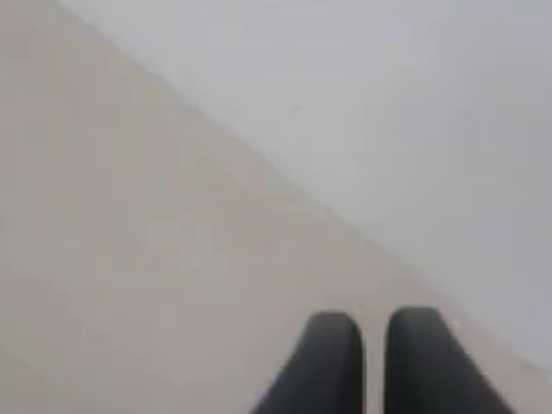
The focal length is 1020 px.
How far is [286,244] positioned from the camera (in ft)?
2.095

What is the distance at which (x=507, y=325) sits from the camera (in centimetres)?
73.8

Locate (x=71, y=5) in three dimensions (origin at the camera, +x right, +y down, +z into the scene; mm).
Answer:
(-131, -131, 677)

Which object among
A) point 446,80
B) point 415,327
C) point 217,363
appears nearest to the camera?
point 415,327

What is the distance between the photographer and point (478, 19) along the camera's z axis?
0.642 meters

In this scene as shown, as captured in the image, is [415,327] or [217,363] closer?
[415,327]

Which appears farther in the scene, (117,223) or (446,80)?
(446,80)

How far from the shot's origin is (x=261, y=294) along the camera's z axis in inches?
22.58

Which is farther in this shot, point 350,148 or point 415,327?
point 350,148

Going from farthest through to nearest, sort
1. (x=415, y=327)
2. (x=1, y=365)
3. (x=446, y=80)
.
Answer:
(x=446, y=80)
(x=1, y=365)
(x=415, y=327)

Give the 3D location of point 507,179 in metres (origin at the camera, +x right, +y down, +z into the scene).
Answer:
(0.157, -0.018, 0.686)

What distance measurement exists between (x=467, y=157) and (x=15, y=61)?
294mm

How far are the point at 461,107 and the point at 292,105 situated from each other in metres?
0.113

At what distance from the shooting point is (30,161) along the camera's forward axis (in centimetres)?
52.3

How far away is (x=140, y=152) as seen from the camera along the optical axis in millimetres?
602

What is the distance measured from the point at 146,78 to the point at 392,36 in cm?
16.4

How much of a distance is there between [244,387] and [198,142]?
0.211 meters

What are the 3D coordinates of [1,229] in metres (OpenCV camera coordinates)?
(-0.121, 0.010, 0.470)

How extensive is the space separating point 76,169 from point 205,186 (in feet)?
0.321

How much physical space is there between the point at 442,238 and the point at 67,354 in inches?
13.53

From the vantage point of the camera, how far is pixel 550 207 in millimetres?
690

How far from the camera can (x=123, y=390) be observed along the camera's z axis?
44.2cm

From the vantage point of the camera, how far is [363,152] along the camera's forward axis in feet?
2.270
